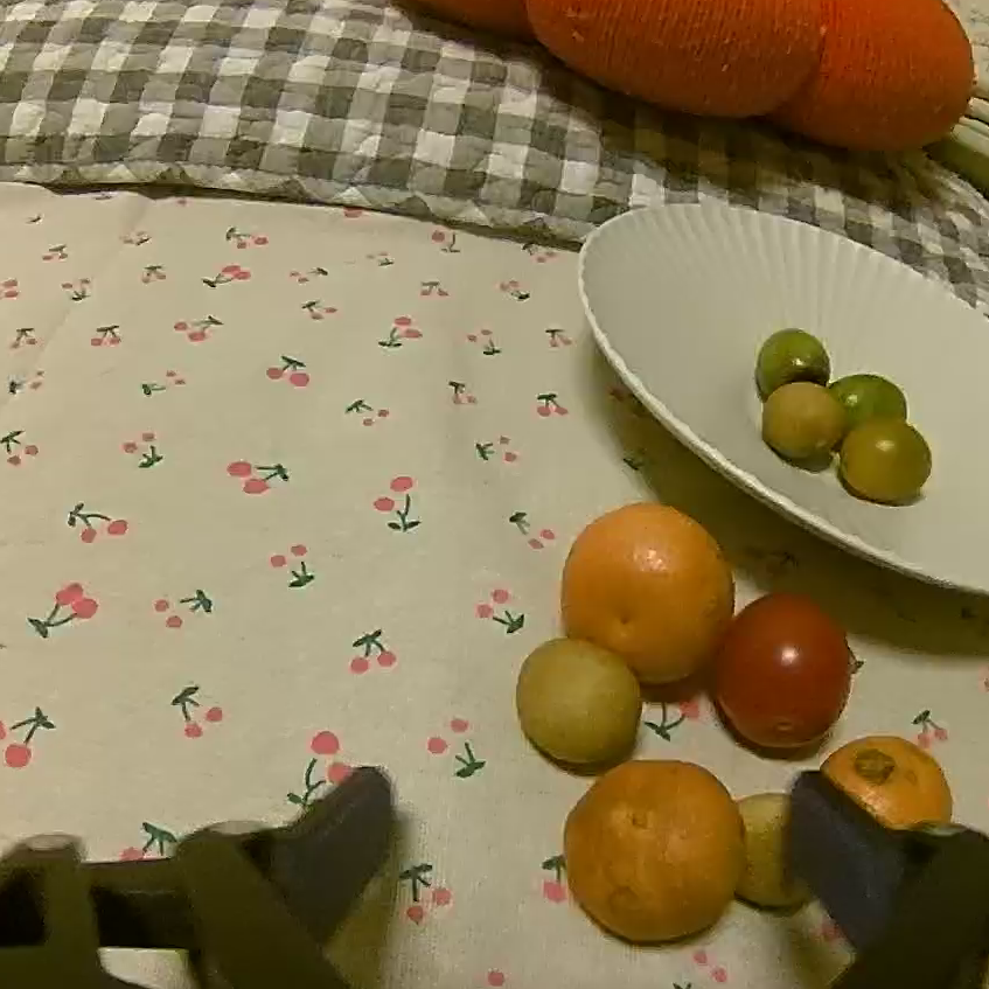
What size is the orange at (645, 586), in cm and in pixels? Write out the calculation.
True size ≈ 4.0 cm
Edges: (575, 543), (721, 634)
Size in pixels = √((721 - 575)² + (634 - 543)²) = 172 px
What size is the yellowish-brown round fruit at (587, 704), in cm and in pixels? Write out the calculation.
True size ≈ 2.8 cm
Edges: (515, 692), (640, 713)
Size in pixels = √((640 - 515)² + (713 - 692)²) = 127 px
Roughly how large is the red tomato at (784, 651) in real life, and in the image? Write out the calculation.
True size ≈ 3.7 cm
Edges: (774, 748), (791, 595)
Size in pixels = √((791 - 774)² + (748 - 595)²) = 154 px
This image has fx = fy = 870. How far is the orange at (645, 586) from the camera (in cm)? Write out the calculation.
Distance = focal length · true size / size in pixels = 870 · 4.0 / 172 = 20.2 cm
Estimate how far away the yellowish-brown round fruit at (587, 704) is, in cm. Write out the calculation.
Distance = focal length · true size / size in pixels = 870 · 2.8 / 127 = 19.2 cm
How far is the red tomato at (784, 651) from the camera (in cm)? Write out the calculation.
Distance = focal length · true size / size in pixels = 870 · 3.7 / 154 = 20.9 cm
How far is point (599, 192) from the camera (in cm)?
34.2
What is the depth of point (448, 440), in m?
0.247
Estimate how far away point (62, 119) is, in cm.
27.9
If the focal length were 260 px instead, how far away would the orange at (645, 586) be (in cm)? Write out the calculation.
Distance = focal length · true size / size in pixels = 260 · 4.0 / 172 = 6.0 cm
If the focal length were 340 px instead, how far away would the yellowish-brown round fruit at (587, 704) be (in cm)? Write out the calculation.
Distance = focal length · true size / size in pixels = 340 · 2.8 / 127 = 7.5 cm
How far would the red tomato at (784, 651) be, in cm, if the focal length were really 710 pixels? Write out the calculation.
Distance = focal length · true size / size in pixels = 710 · 3.7 / 154 = 17.1 cm
